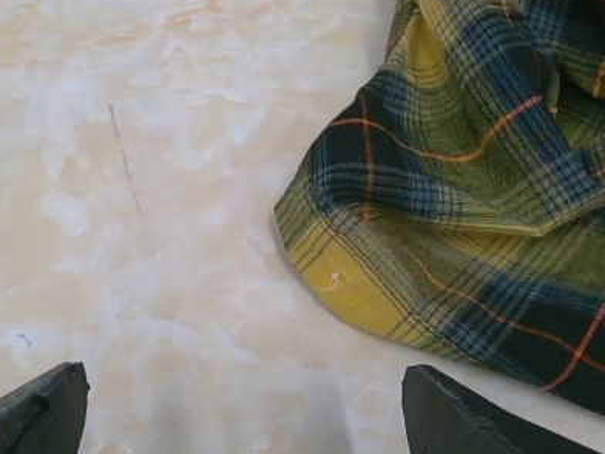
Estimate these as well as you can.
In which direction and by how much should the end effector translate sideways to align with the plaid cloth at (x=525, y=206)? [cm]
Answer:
Right 9.9 cm.
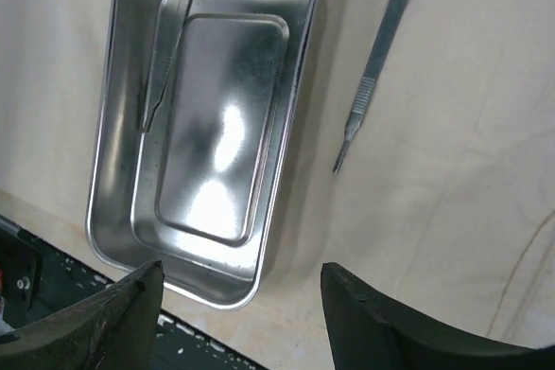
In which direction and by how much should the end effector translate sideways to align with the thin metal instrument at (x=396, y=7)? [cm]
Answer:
Right 9.5 cm.
